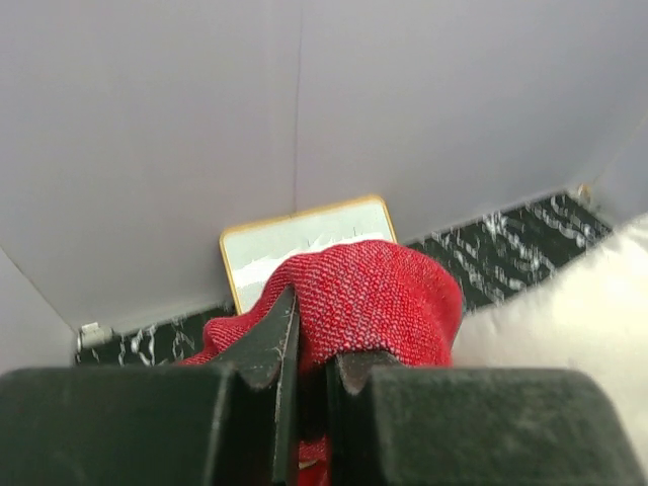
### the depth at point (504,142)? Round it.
75 centimetres

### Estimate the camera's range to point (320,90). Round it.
54 centimetres

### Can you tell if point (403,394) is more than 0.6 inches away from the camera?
yep

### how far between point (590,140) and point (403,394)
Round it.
104 centimetres

